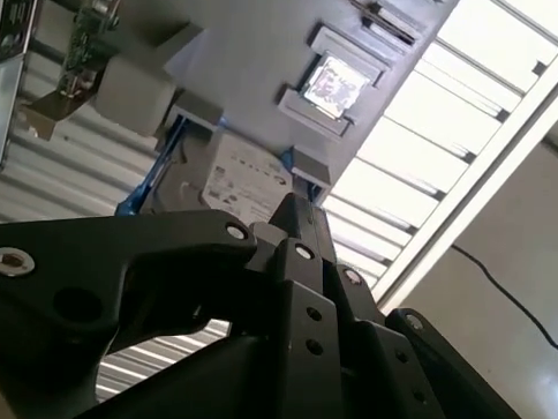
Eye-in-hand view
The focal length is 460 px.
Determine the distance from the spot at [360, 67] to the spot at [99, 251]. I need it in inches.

11.0

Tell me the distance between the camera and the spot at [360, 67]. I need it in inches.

12.7

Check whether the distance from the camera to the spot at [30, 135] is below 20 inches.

yes

